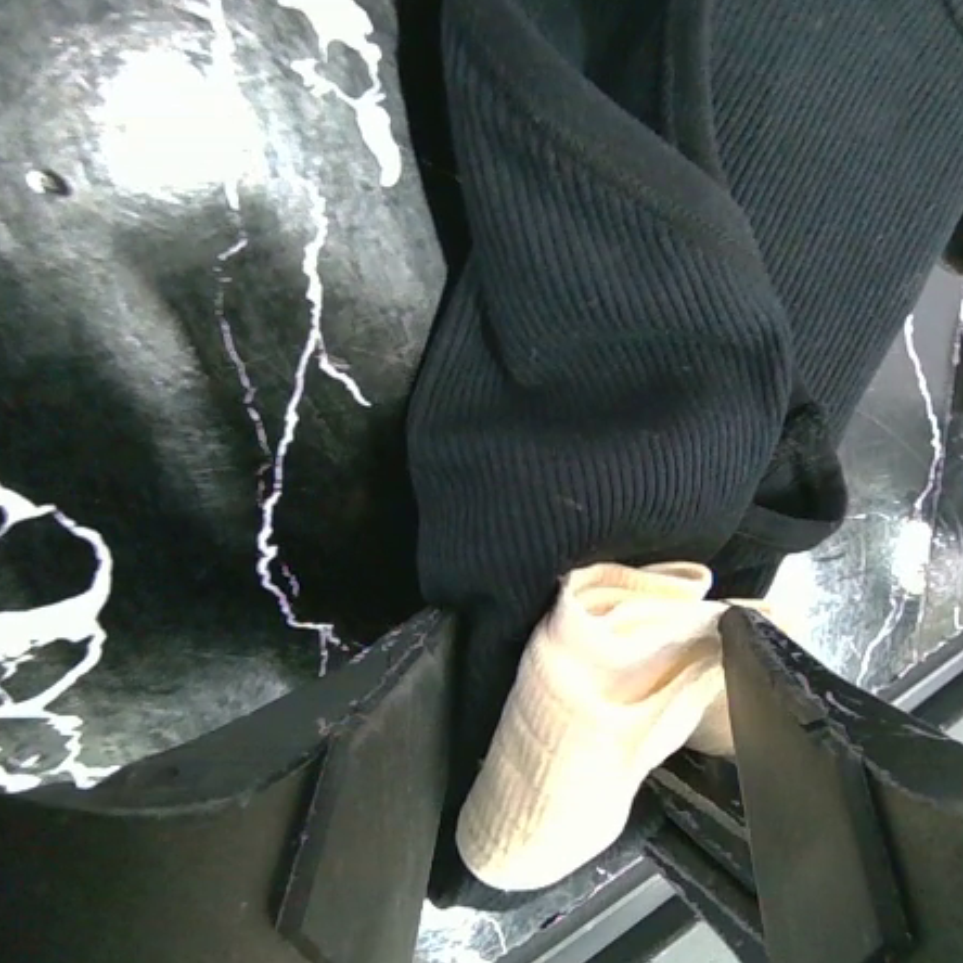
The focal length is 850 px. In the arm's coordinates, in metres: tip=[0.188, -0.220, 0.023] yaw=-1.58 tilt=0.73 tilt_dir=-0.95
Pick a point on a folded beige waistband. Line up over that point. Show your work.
Folded beige waistband: at (565, 771)
Going straight down, the gripper lands at: (588, 616)
Gap right in the image ≈ -0.019 m
Gap up in the image ≈ -0.009 m
Image right, in the arm's axes = (cos(yaw), sin(yaw)) = (cos(-1.58), sin(-1.58)) = (-0.009, -1.000)
Image up, in the arm's axes = (-sin(yaw), cos(yaw)) = (1.000, -0.009)
Move = gap right × image right + gap up × image up = -0.019 × (-0.009, -1.000) + (-0.009) × (1.000, -0.009) = (-0.009, 0.019) m
New position = tip + move = (0.188, -0.220) + (-0.009, 0.019) = (0.179, -0.201) m
Length of the move = √((-0.009)² + 0.019²) = 0.021 m
Lined up to begin with (within 0.02 m)? 0.021 ≥ 0.02, so no
